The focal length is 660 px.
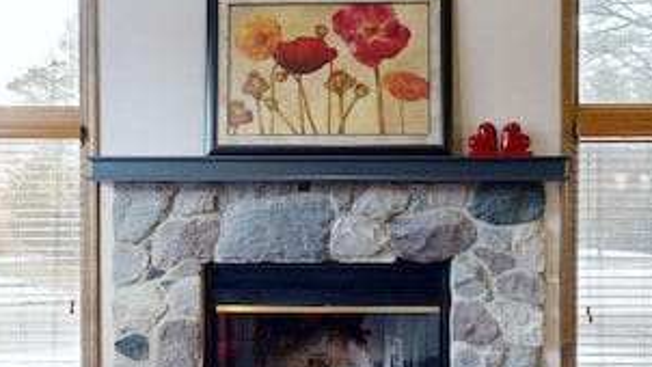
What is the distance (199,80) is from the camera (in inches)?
126

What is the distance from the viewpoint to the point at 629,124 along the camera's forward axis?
320 centimetres

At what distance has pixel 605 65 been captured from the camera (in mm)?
3277

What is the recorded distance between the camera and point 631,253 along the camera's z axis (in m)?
3.22

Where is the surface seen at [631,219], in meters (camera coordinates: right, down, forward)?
(1.49, 0.18, 3.24)

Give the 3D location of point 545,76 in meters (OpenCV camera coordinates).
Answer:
(1.04, -0.50, 3.19)

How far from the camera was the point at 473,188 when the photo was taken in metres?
3.09

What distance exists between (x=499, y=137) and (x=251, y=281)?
136 cm

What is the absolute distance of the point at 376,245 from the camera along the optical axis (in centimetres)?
307

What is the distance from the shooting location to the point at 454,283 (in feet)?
10.1

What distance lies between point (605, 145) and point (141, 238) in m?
2.26

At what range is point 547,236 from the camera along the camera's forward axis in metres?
3.16

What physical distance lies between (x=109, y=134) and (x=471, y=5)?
1.83m

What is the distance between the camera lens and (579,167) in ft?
10.6

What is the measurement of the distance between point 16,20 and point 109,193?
0.98m

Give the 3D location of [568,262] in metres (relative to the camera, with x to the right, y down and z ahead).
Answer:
(1.17, 0.38, 3.17)

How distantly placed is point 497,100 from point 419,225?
71 centimetres

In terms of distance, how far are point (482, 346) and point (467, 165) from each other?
33.5 inches
